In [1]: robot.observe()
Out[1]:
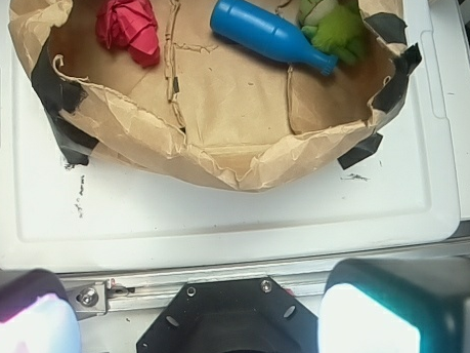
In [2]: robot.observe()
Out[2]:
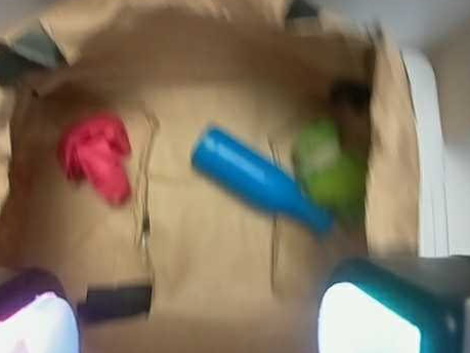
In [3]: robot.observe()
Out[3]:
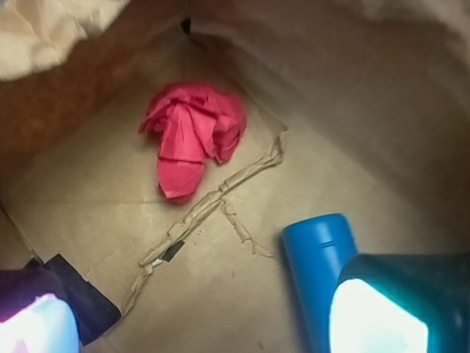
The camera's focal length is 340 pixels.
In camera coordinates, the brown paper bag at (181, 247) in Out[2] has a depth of 0.263 m.
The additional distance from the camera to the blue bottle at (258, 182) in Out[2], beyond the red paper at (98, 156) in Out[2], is 0.034 m.
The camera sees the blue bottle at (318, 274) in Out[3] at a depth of 0.176 m.
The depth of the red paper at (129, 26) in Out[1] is 0.258 m.
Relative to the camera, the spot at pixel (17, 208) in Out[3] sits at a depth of 0.188 m.
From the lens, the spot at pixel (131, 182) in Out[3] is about 0.197 m away.
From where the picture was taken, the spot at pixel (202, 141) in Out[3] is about 0.166 m away.
